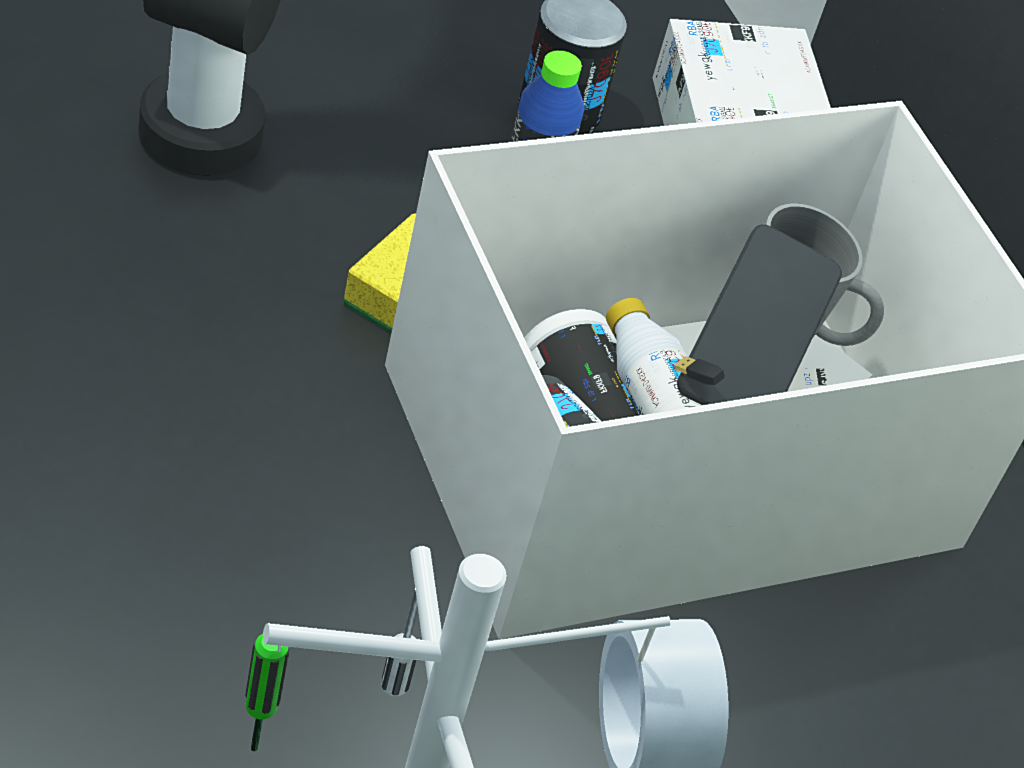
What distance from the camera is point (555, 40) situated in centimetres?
173.8

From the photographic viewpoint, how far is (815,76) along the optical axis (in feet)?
5.99

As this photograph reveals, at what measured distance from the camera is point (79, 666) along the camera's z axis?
136.7 cm

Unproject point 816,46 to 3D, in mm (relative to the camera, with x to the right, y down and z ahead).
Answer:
(351, -390, 2406)

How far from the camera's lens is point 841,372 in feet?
5.28

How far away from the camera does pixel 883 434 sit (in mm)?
1415

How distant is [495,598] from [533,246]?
0.52 meters

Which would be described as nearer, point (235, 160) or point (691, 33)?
point (235, 160)

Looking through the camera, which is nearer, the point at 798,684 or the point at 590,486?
the point at 590,486

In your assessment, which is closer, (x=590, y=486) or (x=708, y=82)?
(x=590, y=486)

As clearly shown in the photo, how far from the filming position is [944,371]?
4.537ft

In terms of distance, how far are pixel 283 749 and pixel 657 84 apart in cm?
77.9

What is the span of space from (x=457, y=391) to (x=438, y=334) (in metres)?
0.05

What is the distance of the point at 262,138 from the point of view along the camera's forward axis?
1729mm

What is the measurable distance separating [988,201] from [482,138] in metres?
0.63

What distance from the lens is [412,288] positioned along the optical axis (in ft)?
4.95

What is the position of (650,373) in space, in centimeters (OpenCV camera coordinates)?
(9.7, -0.7, 146.7)
